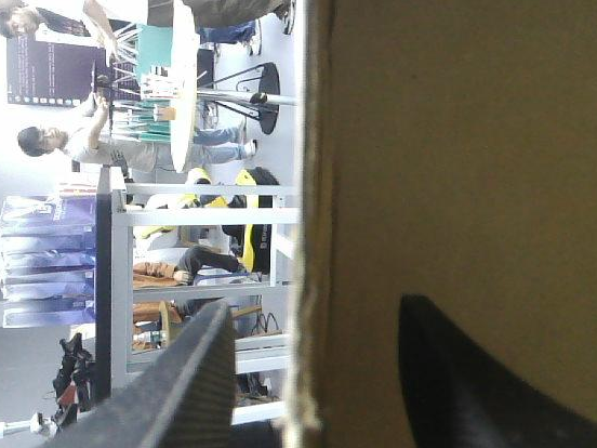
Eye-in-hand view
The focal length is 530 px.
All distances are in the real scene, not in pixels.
Going straight from the point at <266, 287> to the point at <100, 101> covers 1.52 m.
The point at <263, 246> and the point at <110, 211> sit about 1.84 m from each other.
Subtracting the depth of the point at <439, 332> from that of the point at <266, 357> gives 2.16 m.
